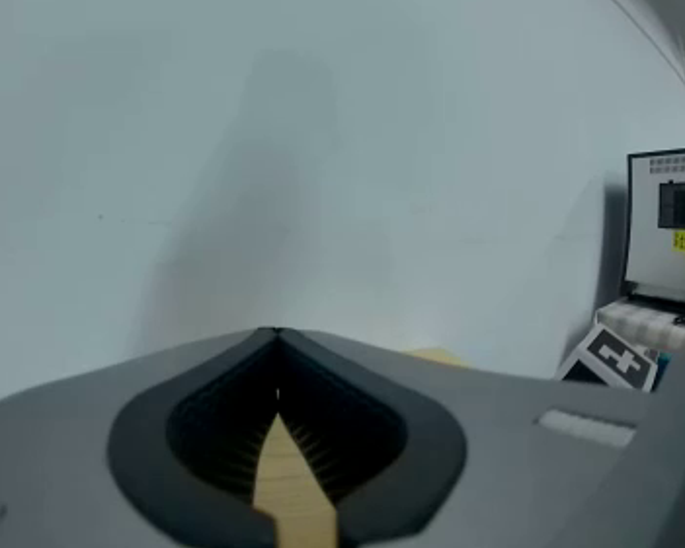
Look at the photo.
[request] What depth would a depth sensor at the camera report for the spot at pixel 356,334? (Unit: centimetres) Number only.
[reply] 62.6
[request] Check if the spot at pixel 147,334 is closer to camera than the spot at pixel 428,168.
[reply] yes
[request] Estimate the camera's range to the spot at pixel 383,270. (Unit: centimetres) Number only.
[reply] 61.4
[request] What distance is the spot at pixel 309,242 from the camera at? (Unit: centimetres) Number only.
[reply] 54.2
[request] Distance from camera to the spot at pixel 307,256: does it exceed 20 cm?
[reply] yes
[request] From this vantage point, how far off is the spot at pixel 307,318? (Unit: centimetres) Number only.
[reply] 57.8
